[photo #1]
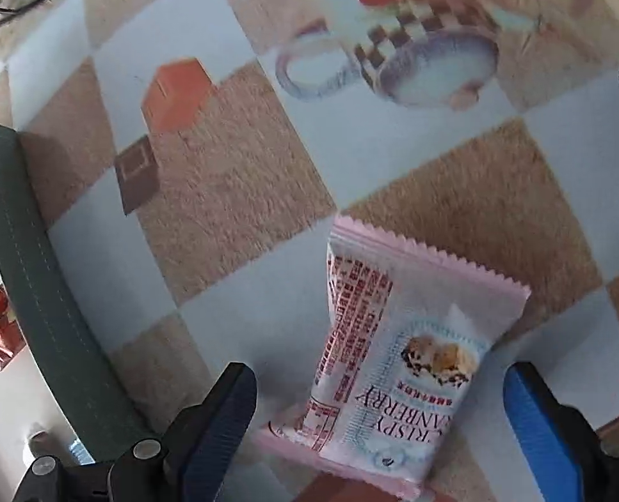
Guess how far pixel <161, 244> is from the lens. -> 11.3 cm
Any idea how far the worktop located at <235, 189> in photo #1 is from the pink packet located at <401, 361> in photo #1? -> 6.3 cm
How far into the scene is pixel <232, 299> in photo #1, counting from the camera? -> 10.7 cm
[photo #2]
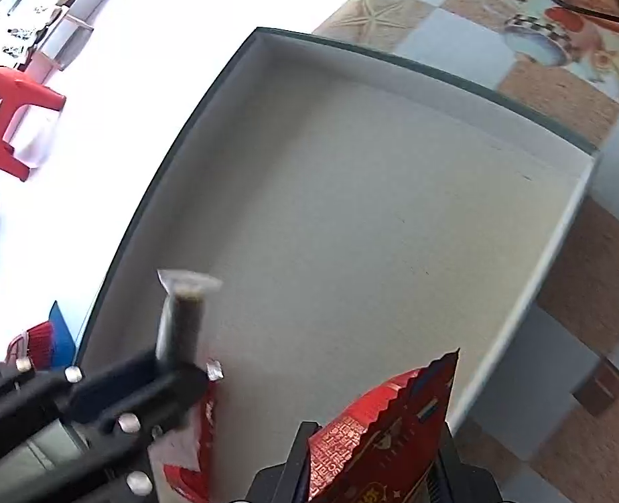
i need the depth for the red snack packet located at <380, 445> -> 7.7 cm
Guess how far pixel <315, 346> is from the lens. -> 20.6 cm
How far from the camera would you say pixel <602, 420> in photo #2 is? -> 14.7 cm
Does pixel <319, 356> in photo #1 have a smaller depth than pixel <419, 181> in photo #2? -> yes
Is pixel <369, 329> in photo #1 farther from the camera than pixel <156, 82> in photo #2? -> no
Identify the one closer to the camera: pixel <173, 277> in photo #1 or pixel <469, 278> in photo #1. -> pixel <469, 278> in photo #1
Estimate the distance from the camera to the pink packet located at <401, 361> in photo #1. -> 8.9 cm
